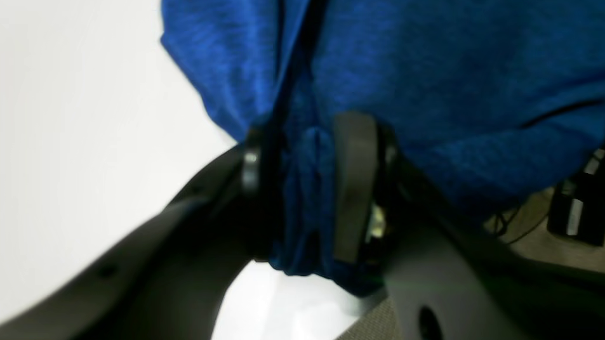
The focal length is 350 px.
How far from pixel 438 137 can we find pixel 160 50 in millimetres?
143

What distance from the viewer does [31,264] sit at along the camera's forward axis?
0.175 meters

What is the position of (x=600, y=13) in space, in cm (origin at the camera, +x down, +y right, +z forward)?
(-6.0, 11.4, 12.2)

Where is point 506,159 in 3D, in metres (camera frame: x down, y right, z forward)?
(-0.004, 0.073, 0.119)

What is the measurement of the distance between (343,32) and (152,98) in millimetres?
103

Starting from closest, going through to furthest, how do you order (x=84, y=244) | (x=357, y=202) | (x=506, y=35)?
(x=357, y=202), (x=506, y=35), (x=84, y=244)

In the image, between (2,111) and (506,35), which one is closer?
(506,35)

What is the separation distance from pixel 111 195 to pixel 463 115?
163mm

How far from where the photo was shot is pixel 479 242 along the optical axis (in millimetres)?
65

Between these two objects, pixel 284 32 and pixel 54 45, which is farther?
pixel 54 45

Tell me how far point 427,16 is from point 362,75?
0.033 meters

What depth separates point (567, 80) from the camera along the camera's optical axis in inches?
4.80

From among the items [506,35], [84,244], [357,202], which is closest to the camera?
[357,202]

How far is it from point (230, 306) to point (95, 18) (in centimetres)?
16.7

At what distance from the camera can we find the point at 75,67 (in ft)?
0.614

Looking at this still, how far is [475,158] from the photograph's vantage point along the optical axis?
0.119 m

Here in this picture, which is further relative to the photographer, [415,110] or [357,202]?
[415,110]

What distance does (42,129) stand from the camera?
18.5 cm

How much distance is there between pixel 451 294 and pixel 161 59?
0.562 feet

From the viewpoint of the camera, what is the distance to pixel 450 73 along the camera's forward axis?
0.125 metres

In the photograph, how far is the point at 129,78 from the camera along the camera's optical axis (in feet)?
0.591

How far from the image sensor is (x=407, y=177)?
0.088 metres

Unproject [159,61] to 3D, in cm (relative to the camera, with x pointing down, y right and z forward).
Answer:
(-5.5, -7.3, 17.9)
